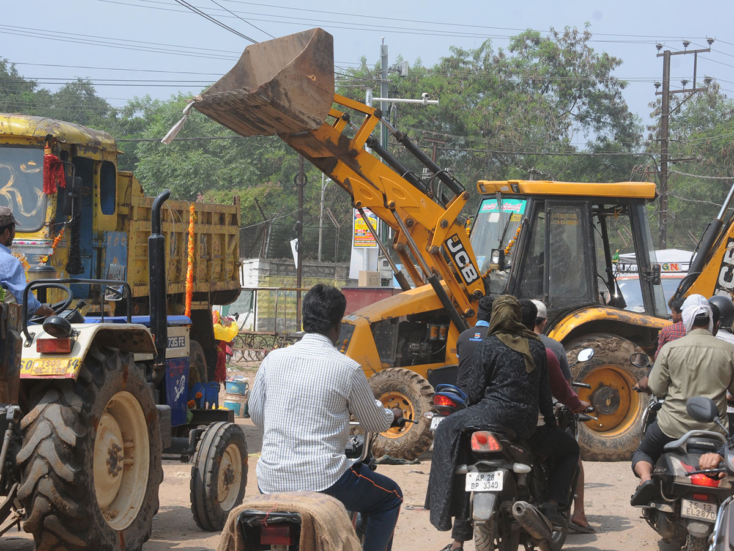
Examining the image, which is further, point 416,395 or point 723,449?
point 416,395

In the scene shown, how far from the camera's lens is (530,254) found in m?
18.7

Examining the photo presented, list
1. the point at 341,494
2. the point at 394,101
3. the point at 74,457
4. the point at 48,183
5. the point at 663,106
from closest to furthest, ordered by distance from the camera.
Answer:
the point at 341,494 → the point at 74,457 → the point at 48,183 → the point at 394,101 → the point at 663,106

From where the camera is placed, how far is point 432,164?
1908 cm

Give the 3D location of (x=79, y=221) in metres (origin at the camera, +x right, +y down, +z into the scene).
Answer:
(-2.70, -0.51, 16.28)

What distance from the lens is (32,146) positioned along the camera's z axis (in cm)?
1623

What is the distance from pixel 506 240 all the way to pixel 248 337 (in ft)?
80.3

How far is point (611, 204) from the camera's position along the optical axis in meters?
19.3

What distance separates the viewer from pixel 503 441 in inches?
379

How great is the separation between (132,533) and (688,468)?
3.30 metres

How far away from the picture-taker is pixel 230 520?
6.62 m

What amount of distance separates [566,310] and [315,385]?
38.1ft

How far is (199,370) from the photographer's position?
2031cm

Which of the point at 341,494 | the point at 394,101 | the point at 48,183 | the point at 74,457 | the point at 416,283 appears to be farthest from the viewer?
the point at 394,101

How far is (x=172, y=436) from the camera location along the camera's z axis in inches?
568

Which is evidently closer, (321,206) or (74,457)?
(74,457)

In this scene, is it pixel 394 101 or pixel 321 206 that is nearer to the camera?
pixel 394 101

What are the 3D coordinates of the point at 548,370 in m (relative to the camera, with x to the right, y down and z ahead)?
(1.14, 0.60, 10.87)

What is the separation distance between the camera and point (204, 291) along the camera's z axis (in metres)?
22.3

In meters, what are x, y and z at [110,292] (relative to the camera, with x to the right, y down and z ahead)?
(-2.38, 0.16, 16.08)

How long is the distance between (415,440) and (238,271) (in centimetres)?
847

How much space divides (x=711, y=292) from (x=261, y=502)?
13381 mm

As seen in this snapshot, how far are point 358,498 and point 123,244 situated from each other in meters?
11.4
